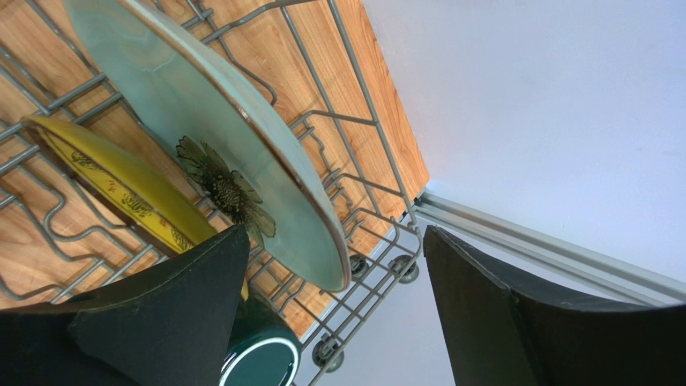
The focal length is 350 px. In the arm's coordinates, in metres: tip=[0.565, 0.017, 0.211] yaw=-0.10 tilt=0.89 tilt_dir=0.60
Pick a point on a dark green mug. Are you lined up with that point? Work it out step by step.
Dark green mug: at (265, 347)
Spot straight below the gripper: (184, 156)
Offset right in the picture ≈ 0.004 m
Offset up in the picture ≈ -0.130 m
Picture right, in the arm's axes = (cos(yaw), sin(yaw)) = (cos(-0.10), sin(-0.10)) = (0.995, -0.100)
Picture up, in the arm's axes = (-sin(yaw), cos(yaw)) = (0.100, 0.995)
Move = offset right × picture right + offset up × picture up = 0.004 × (0.995, -0.100) + (-0.130) × (0.100, 0.995) = (-0.009, -0.130) m
New position = tip + move = (0.565, 0.017) + (-0.009, -0.130) = (0.556, -0.113) m
Length of the move = √((-0.009)² + (-0.130)²) = 0.130 m
Lined up (within 0.02 m)? 0.130 ≥ 0.02, so no
